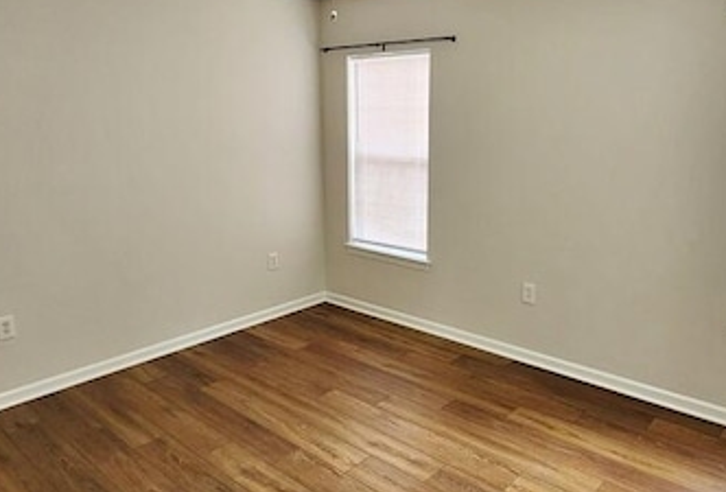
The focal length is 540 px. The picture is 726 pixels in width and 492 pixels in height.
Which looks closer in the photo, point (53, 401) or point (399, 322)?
point (53, 401)

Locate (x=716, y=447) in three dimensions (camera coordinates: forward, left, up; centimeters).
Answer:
(260, -166, -91)

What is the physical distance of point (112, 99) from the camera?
3.14 metres

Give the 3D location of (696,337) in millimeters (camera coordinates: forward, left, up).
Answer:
(2756, -1714, -447)

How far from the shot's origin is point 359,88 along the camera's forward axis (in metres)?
4.02

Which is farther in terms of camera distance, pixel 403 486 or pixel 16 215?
pixel 16 215

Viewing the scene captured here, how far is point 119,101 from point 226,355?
1725mm

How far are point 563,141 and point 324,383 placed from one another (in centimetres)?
197

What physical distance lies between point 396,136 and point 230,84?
1228mm

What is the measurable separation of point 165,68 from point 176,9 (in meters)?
0.38

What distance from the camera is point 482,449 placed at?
104 inches

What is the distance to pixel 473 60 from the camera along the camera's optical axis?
3.25 metres

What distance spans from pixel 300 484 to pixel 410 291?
5.90 ft

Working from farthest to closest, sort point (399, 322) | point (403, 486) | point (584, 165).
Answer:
point (399, 322) → point (584, 165) → point (403, 486)

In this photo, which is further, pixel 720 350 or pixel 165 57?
pixel 165 57

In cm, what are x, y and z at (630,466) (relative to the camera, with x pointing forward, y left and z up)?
(249, -120, -95)

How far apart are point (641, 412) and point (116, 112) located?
11.1ft

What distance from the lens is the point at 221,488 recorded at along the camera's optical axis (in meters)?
2.44

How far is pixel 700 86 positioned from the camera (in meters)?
2.46

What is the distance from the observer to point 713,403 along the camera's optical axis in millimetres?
2781

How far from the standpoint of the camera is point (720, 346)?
269 centimetres

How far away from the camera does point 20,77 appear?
281 cm

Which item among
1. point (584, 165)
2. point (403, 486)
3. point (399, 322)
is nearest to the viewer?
point (403, 486)
